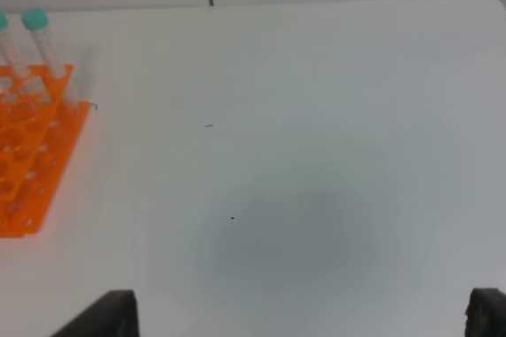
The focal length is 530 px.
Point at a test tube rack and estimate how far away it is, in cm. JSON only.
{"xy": [39, 126], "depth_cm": 48.5}
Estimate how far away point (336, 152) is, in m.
0.515
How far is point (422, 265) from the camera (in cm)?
42.9
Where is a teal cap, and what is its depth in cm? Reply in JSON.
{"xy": [35, 19], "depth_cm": 48.0}
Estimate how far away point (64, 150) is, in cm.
51.8
